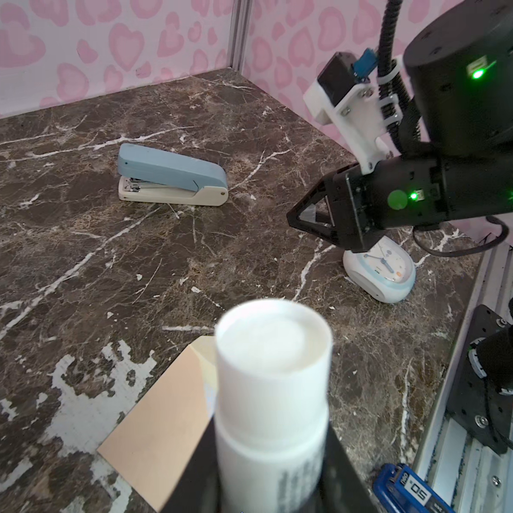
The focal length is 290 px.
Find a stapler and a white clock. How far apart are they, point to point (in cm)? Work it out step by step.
Stapler: at (162, 177), depth ≈ 38.8 cm
White clock: at (381, 269), depth ≈ 40.3 cm
Offset across the image ≈ 32.4 cm
Depth offset = 40.3 - 38.8 = 1.5 cm
Straight-line distance = √(offset across the image² + depth offset²) = √(32.4² + 1.5²) = 32.4 cm
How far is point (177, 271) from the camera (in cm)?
36.3
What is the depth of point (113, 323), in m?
0.31
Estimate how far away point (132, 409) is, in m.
0.27
